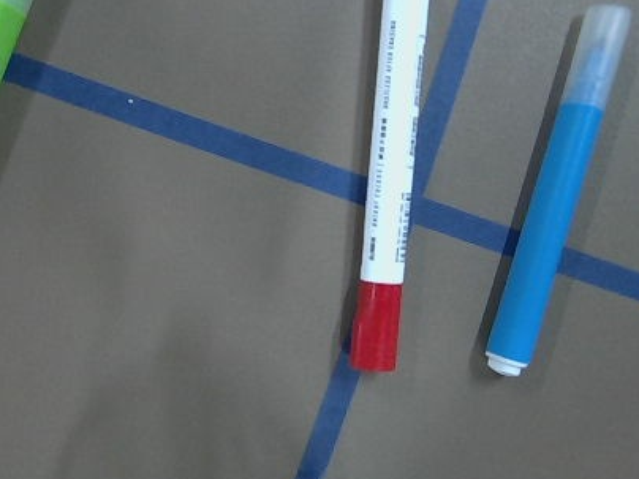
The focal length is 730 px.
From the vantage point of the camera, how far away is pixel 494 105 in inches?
10.55

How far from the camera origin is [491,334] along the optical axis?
26.6cm

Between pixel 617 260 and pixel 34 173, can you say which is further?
pixel 617 260

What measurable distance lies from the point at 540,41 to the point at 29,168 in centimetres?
18.6

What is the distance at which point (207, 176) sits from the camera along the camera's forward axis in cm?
25.6

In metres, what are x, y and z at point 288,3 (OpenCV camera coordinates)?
(-0.011, -0.082, 0.256)

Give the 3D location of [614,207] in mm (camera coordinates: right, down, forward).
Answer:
(108, -12, 276)

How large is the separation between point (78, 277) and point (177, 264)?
35 mm

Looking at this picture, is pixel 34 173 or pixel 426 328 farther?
pixel 426 328

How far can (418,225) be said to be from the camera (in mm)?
267

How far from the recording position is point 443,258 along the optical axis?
0.269 meters

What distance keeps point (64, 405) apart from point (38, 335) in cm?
2.6

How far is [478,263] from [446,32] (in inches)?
3.28

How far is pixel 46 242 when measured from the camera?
0.820ft

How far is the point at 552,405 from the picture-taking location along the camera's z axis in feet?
0.908

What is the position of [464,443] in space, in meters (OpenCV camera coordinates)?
(0.053, 0.075, 0.273)

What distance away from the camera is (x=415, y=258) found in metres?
0.267

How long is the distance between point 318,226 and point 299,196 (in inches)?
0.50

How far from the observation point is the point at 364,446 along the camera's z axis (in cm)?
26.8

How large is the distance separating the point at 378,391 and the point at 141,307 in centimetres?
9.1
